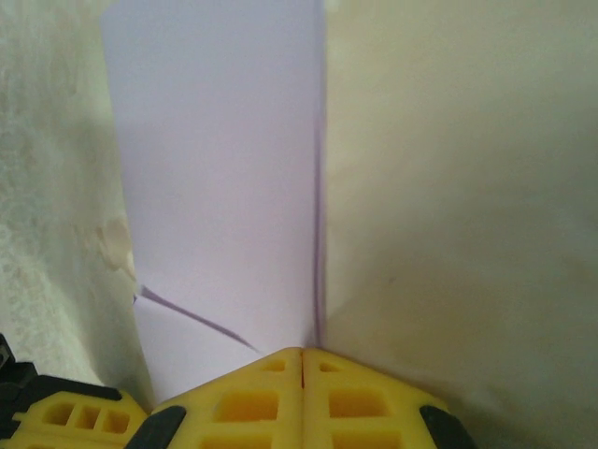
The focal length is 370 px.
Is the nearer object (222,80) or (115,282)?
(222,80)

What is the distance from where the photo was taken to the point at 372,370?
0.078 m

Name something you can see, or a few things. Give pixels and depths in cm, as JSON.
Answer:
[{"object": "sheet", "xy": [224, 168], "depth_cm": 10.5}]

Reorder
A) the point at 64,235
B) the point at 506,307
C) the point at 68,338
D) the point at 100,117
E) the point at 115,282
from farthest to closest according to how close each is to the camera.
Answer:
1. the point at 68,338
2. the point at 64,235
3. the point at 115,282
4. the point at 100,117
5. the point at 506,307

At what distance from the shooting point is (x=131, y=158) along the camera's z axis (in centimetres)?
14.4

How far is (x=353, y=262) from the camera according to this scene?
8.0 cm

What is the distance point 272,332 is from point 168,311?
0.200ft

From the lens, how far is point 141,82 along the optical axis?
0.129m

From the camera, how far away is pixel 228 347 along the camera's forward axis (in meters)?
0.120

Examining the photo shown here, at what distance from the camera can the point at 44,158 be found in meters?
0.226

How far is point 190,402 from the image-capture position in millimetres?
65

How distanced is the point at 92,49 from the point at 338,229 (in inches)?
5.54

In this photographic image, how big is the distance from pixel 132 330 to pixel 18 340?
35.9cm

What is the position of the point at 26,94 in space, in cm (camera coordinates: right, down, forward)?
(-17.2, -8.4, 22.9)

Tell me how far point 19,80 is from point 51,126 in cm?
6.4

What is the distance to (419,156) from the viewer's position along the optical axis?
0.217 feet

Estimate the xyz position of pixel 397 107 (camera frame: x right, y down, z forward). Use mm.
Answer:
(18, -22, 67)

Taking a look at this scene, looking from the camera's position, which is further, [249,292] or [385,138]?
[249,292]
